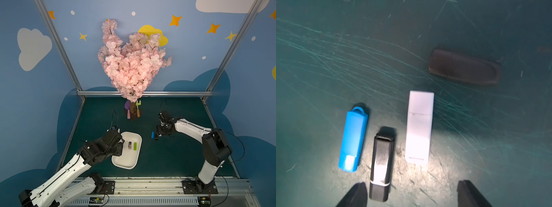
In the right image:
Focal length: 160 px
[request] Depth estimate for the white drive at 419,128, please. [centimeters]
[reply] 13.4 cm.
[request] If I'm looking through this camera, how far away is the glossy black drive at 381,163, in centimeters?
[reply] 13.8 cm.
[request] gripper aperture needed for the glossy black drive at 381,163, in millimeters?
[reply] 18 mm.
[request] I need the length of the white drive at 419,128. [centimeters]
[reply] 5.7 cm.
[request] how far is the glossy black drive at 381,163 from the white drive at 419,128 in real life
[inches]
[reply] 1.7 in.
